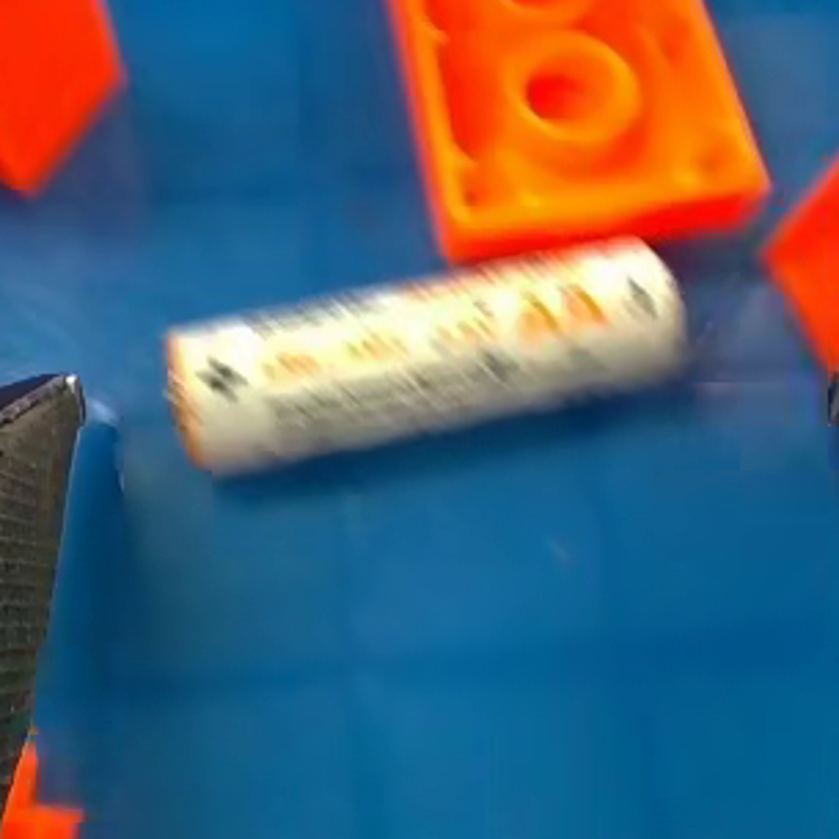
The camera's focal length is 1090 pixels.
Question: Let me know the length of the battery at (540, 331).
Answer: About 51 millimeters

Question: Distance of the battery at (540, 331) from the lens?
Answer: About 105 millimeters

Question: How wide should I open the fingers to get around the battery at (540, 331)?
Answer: About 14 millimeters

